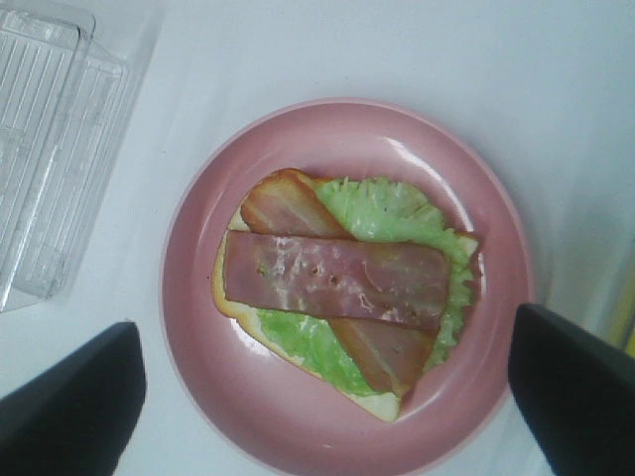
In the eye-in-hand camera, the up/down gap between the gripper's aim and the pink plate at [283, 416] is 0.135 meters down.
Moving straight along its axis, the tool tip reaches the level of the bacon at [391, 367] after 0.109 meters.
Relative to the camera, the pink plate at [283, 416] sits at a depth of 0.286 meters.
